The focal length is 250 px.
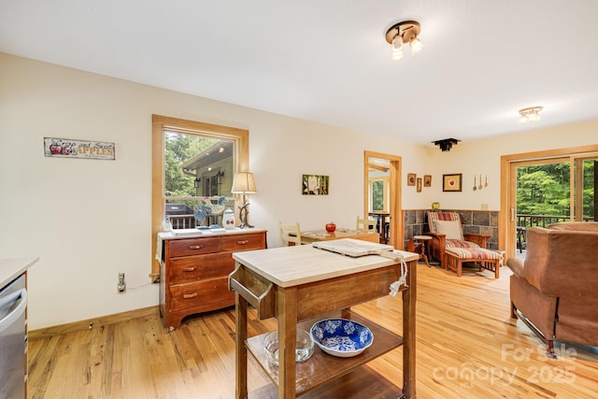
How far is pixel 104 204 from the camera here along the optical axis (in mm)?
2408

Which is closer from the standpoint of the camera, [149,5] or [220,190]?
[149,5]

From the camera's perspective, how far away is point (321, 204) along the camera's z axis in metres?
4.01

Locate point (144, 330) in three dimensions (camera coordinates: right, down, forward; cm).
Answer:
(-143, 121, 231)

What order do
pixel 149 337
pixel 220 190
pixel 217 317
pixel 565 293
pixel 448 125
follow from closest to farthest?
1. pixel 565 293
2. pixel 149 337
3. pixel 217 317
4. pixel 220 190
5. pixel 448 125

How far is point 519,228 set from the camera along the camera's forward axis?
224 inches

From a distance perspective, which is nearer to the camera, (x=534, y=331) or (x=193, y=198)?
(x=534, y=331)

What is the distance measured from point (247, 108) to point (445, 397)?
3306 mm

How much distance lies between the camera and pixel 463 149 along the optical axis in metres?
5.17

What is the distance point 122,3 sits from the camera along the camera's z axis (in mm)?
1533

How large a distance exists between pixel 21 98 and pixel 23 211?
95cm

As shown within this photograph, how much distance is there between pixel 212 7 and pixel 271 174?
6.76 feet

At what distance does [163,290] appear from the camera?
2445mm

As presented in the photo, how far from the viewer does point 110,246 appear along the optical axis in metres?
2.44

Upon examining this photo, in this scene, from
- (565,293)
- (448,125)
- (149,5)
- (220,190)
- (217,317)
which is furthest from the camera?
(448,125)

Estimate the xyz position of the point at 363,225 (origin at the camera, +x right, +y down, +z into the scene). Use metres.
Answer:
(1.09, 0.44, 4.20)

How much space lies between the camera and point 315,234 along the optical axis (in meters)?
3.40

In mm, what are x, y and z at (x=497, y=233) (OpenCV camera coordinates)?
(3674, 622, 4645)

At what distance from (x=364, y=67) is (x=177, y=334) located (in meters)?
2.92

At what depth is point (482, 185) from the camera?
4.89 metres

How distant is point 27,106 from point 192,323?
2390 millimetres

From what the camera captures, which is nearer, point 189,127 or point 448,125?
point 189,127

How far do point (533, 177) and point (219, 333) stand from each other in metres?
7.78
